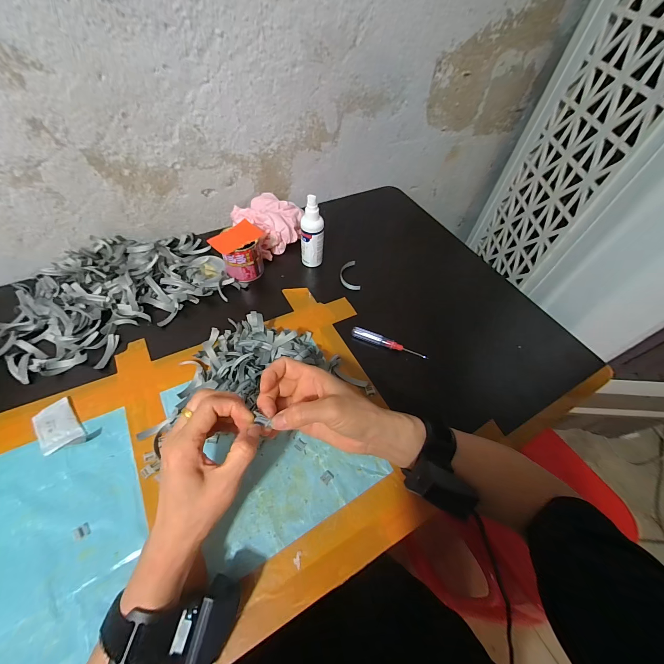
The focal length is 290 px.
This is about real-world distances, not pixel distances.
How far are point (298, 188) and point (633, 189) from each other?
56.8cm

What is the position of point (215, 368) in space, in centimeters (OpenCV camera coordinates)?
(-16.3, 5.1, 40.8)

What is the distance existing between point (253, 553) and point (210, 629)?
0.225ft

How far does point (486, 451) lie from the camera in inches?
12.98

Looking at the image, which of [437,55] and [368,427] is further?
[437,55]

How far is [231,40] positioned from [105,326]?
0.445 m

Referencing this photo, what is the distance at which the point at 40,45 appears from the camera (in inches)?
13.09

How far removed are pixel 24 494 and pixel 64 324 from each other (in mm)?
231

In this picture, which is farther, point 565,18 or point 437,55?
point 565,18

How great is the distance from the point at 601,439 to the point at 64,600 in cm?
148.8

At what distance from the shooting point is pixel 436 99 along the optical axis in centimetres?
63.0

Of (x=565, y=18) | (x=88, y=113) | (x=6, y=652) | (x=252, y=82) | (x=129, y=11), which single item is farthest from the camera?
(x=565, y=18)

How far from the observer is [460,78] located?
62.1 cm

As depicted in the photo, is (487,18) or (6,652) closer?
(6,652)

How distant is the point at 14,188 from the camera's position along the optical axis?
408 millimetres

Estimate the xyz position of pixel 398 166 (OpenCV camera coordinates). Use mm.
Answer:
(161, -403, 714)

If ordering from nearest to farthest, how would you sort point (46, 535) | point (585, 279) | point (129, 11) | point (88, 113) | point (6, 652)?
point (6, 652) < point (46, 535) < point (129, 11) < point (88, 113) < point (585, 279)

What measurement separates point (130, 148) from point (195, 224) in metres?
0.150

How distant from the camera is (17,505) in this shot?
1.024ft

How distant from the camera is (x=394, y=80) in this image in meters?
0.555

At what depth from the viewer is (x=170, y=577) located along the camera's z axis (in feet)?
0.751

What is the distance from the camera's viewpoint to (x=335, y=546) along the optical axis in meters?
0.310

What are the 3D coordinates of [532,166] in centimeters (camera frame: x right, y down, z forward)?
(46.3, -38.3, 67.9)
